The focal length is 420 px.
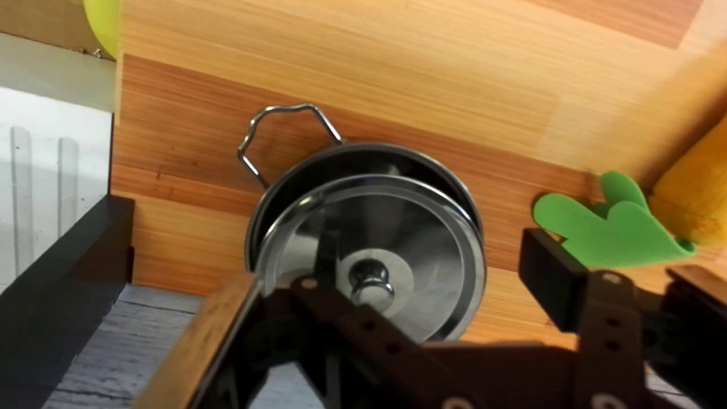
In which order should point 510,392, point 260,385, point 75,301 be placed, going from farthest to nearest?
point 75,301, point 260,385, point 510,392

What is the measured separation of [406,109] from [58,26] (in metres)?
0.224

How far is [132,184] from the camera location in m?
0.183

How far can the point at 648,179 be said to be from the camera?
0.650 feet

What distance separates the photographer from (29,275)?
141 millimetres

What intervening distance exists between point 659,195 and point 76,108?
0.258 meters

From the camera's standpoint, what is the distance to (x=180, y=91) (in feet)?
0.550

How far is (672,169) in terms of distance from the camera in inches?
7.38

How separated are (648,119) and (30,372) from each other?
25.8cm

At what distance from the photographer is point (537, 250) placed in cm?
15.5

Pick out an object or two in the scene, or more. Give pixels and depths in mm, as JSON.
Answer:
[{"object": "lid", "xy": [392, 238], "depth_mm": 161}]

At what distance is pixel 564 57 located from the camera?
0.172m

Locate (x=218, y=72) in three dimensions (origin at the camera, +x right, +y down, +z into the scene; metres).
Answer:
(-0.057, -0.053, 0.165)

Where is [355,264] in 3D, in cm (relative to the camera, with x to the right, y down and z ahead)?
(-0.3, 2.3, 16.2)

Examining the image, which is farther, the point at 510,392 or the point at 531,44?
the point at 531,44

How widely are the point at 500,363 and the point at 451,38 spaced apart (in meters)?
0.126

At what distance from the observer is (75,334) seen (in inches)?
6.29

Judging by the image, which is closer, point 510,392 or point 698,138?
point 510,392
